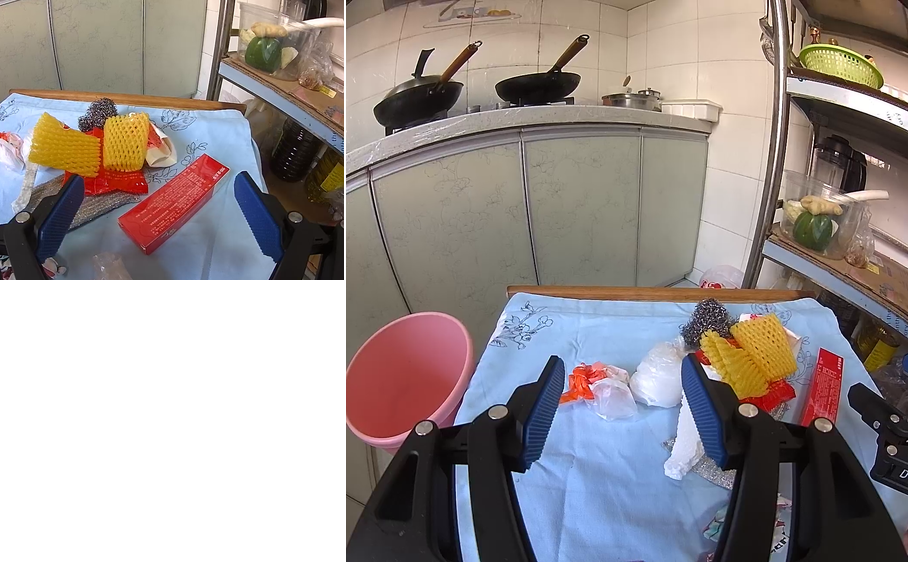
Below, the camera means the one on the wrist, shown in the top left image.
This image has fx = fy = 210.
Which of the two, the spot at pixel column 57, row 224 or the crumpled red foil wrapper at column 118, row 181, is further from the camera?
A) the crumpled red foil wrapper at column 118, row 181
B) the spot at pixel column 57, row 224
A

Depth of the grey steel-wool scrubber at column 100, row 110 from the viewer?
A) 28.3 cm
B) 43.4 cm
A

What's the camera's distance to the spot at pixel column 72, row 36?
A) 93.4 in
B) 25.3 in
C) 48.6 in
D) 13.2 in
B

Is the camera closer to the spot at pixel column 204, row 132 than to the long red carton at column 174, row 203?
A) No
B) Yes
A

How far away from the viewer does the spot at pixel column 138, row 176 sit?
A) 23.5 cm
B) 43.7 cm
A

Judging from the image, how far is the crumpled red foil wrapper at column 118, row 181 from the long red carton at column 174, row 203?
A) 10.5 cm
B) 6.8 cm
B

